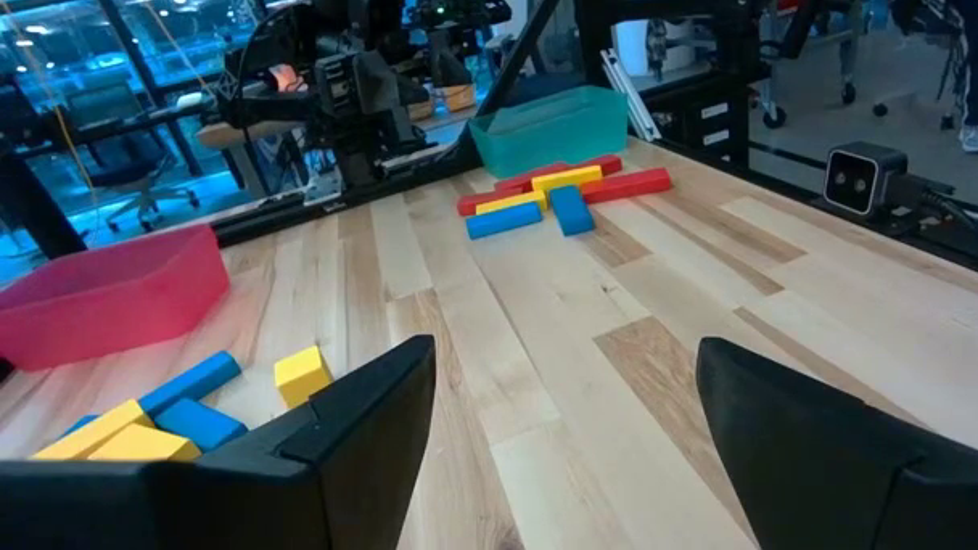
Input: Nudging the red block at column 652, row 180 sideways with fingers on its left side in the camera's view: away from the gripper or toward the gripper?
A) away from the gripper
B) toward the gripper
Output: A
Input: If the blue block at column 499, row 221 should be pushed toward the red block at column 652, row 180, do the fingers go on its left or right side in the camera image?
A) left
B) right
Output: A
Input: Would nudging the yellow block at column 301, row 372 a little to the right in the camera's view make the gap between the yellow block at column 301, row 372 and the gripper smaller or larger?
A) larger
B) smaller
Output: B
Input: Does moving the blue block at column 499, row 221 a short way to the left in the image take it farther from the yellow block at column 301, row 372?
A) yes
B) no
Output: B
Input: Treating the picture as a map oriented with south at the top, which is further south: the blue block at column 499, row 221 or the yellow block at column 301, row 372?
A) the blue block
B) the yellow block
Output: A
